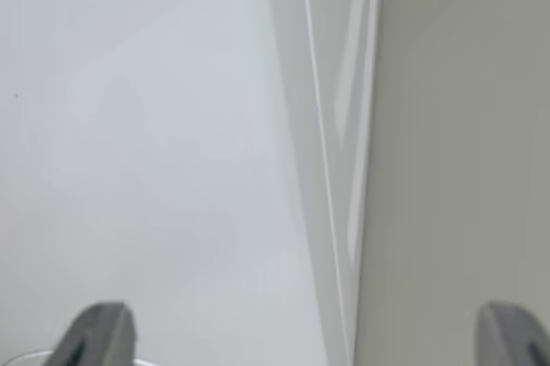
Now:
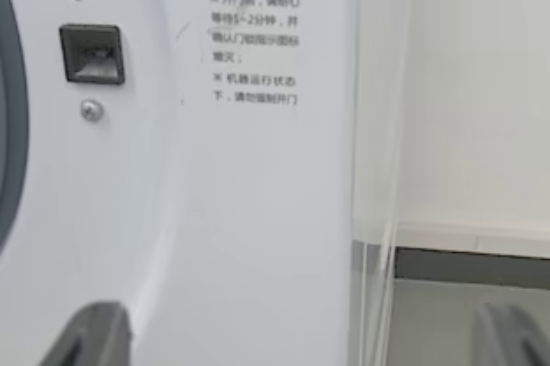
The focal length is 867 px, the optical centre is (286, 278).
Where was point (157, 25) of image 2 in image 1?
out of view
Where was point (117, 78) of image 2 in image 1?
out of view
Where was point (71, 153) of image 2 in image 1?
out of view
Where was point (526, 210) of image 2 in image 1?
out of view
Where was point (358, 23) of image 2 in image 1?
out of view
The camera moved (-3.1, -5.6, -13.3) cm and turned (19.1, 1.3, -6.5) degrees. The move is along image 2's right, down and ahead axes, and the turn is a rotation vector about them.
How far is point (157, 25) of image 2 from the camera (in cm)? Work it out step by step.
In image 1: out of view, so can't triangulate
Depth by eye ≈ 30.2 cm
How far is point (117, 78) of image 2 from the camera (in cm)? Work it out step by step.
In image 1: out of view, so can't triangulate
Depth by eye ≈ 32.0 cm
